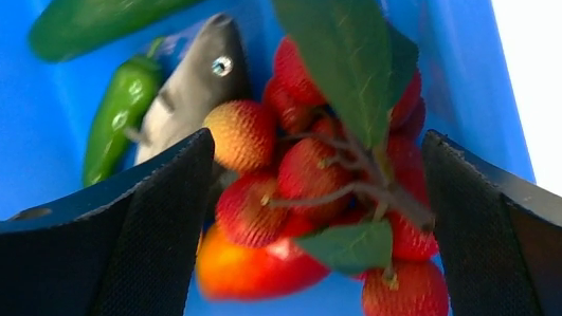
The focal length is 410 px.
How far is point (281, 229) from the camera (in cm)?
20.5
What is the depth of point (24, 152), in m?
0.28
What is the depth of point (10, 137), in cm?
27.4
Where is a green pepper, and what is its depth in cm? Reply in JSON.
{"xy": [137, 81], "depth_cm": 26.6}
